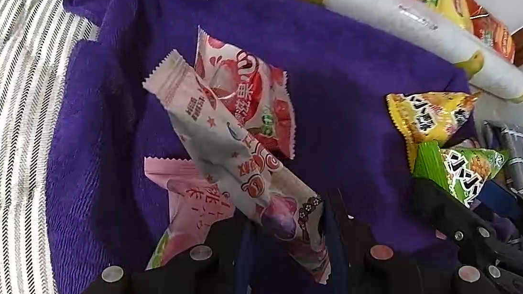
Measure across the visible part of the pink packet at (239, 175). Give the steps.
Physical size ≈ 2.1 cm
Opposite edges: (222, 192), (266, 149)
Apparent size = √((266 − 222)² + (192 − 149)²) = 62 px
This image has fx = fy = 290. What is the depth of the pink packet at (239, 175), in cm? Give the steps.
Depth = focal length × physical size / apparent size = 290 × 2.1 / 62 = 9.8 cm
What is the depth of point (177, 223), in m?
0.114
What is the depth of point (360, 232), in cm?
8.9
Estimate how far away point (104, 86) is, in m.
0.113
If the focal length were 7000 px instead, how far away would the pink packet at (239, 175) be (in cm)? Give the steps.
Depth = focal length × physical size / apparent size = 7000 × 2.1 / 62 = 237.1 cm
